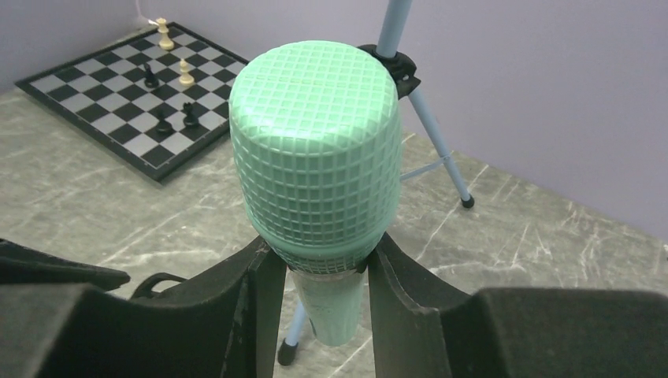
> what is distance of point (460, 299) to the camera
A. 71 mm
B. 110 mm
A
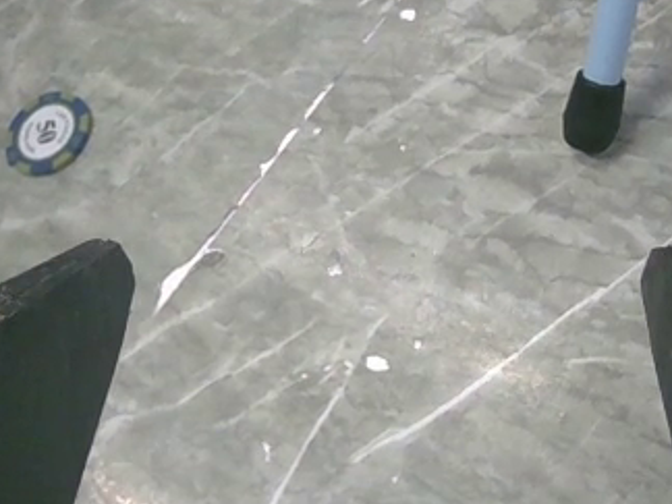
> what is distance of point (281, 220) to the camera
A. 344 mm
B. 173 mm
A
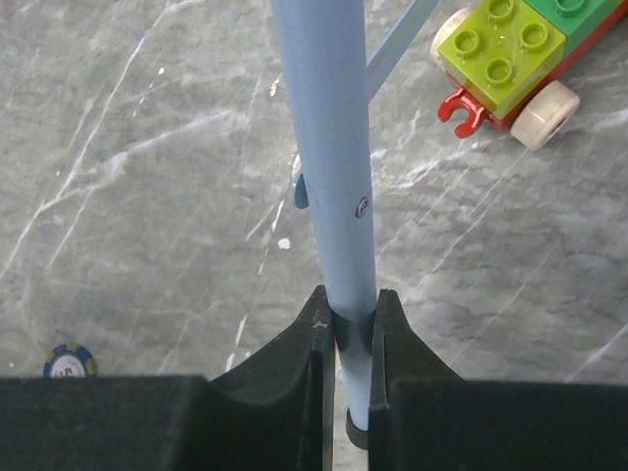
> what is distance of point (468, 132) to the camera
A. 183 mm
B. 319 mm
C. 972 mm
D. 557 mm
A
